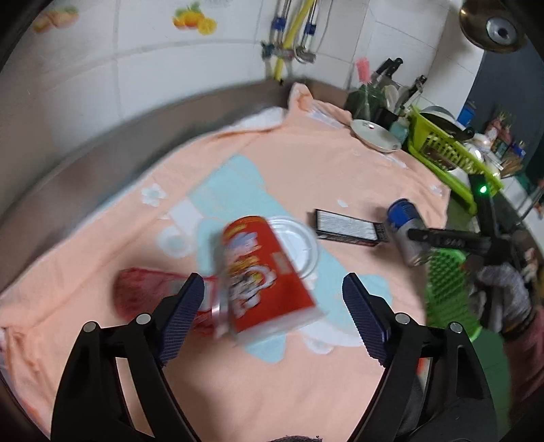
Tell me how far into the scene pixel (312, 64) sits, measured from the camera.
59.7 cm.

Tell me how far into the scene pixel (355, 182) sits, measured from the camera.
42.3 cm.

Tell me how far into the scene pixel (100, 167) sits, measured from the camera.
21.8 cm.

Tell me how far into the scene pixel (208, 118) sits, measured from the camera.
37.6 cm.

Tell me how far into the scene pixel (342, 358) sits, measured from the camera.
19.7 cm.

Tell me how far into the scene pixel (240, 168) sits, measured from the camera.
38.2 cm.

